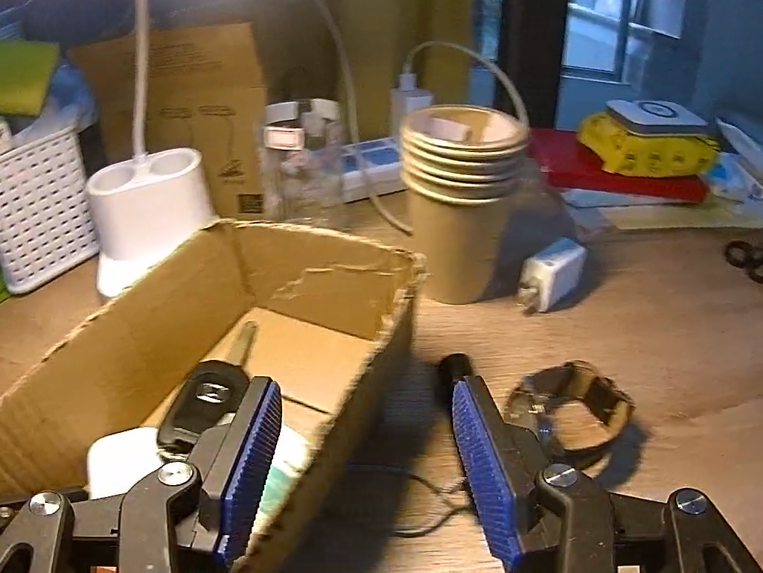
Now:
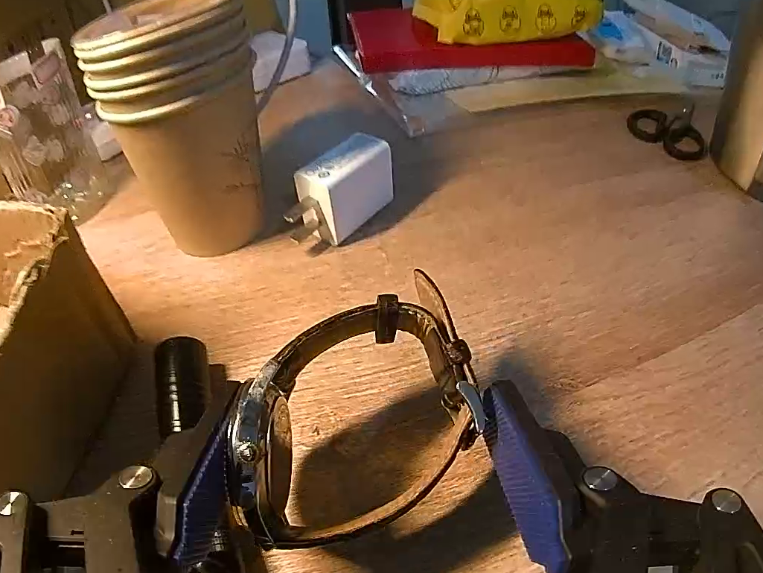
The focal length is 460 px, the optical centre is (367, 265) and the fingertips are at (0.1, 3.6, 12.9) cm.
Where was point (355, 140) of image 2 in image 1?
[565, 243]
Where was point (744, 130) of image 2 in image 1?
out of view
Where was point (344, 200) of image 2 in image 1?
[557, 283]
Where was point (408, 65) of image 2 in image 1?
[579, 184]
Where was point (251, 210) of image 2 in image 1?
[488, 277]
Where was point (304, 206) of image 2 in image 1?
[529, 282]
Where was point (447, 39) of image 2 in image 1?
[609, 170]
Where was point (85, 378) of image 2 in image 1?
[394, 373]
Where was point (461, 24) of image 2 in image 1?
[622, 160]
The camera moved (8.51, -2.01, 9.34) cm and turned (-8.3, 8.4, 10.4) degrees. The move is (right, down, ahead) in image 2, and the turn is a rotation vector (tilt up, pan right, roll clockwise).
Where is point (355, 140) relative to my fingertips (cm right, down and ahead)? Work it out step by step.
In image 1: (565, 243)
Lens distortion: too large to triangulate
Depth ≈ 20.5 cm
Right of the camera = (x − centre x) × depth ÷ focal length = (355 − 367) × 20.5 ÷ 460 = -0.5 cm
Down from the camera = (y − centre y) × depth ÷ focal length = (140 − 265) × 20.5 ÷ 460 = -5.6 cm
Offset = (right, down, depth) − fingertips = (-0.5, -5.6, 20.5) − (0.1, 3.6, 12.9) = (-0.6, -9.2, 7.6) cm
Between the fingers? no
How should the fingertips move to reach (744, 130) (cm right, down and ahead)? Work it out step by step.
In image 1: out of view, so can't triangulate
Depth ≈ 19.4 cm
Right of the camera ≈ 22.4 cm
Down from the camera ≈ -8.0 cm
Offset = (right, down, depth) − fingertips = (22.4, -8.0, 19.4) − (0.1, 3.6, 12.9) = (22.3, -11.6, 6.5) cm
Between the fingers? no
